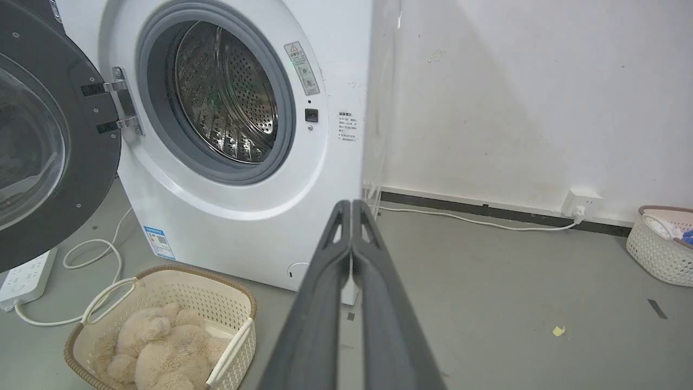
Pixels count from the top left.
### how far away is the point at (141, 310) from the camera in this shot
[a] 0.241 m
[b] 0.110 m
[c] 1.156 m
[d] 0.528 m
[d]

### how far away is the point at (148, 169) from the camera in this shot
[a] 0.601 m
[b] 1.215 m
[a]

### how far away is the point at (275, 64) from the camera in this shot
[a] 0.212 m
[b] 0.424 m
[b]

